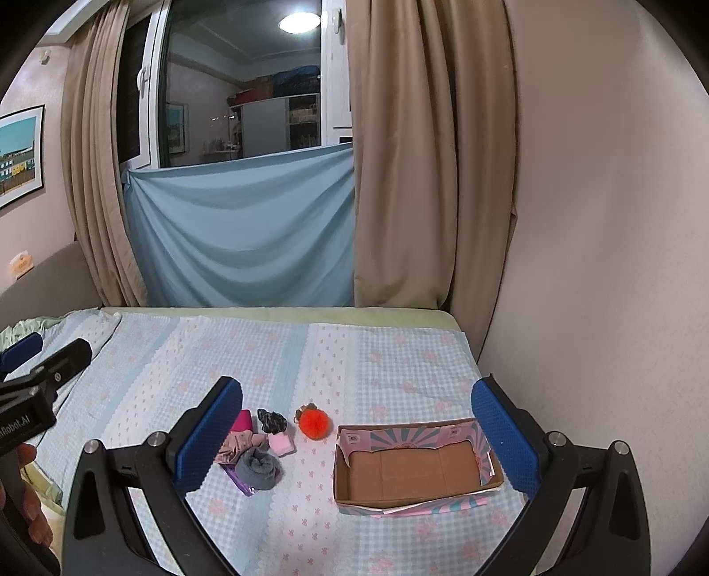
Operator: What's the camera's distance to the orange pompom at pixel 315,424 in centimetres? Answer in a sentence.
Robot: Measured from the camera, the orange pompom at pixel 315,424 is 59.0 centimetres away.
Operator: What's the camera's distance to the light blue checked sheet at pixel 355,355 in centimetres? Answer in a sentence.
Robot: Measured from the camera, the light blue checked sheet at pixel 355,355 is 85.3 centimetres away.
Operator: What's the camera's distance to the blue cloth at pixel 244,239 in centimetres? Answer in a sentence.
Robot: Measured from the camera, the blue cloth at pixel 244,239 is 116.5 centimetres away.
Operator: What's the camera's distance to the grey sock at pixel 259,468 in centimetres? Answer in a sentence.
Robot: Measured from the camera, the grey sock at pixel 259,468 is 47.4 centimetres away.
